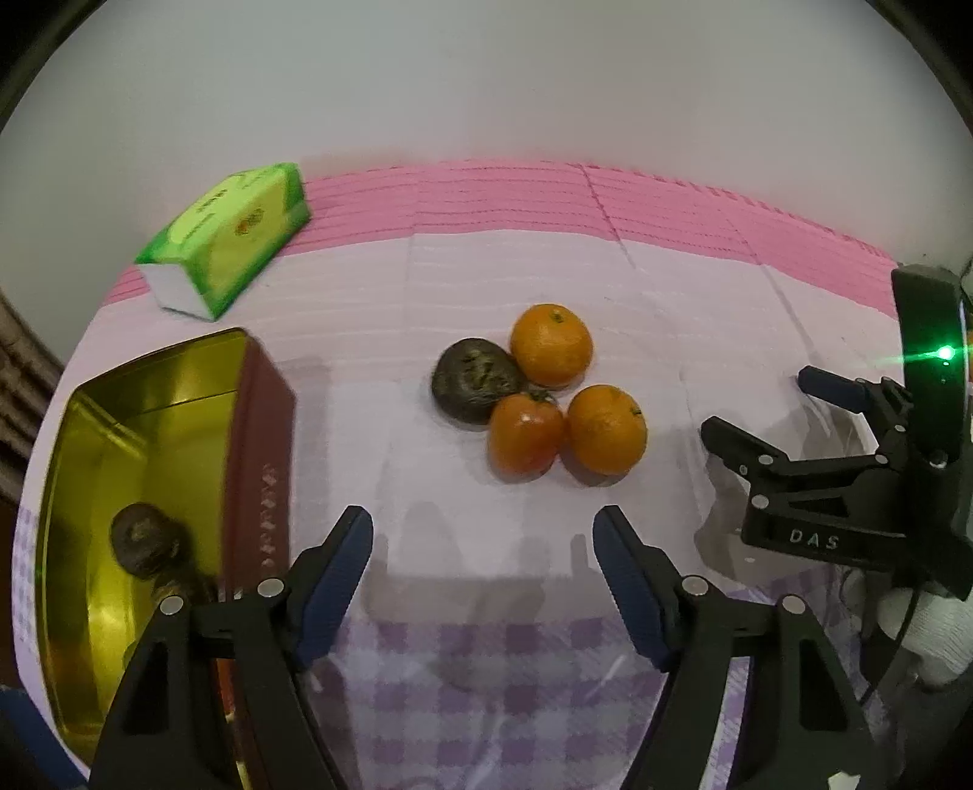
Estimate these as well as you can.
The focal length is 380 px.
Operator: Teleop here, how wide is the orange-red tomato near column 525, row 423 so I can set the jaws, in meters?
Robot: My estimate is 0.029 meters.
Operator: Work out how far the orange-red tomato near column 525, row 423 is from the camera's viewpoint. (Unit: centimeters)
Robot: Around 14.2 centimeters.
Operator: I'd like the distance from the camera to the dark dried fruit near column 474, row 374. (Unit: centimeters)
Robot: Maybe 16.0 centimeters.
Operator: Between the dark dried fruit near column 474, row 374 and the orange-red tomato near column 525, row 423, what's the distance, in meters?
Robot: I get 0.034 meters.
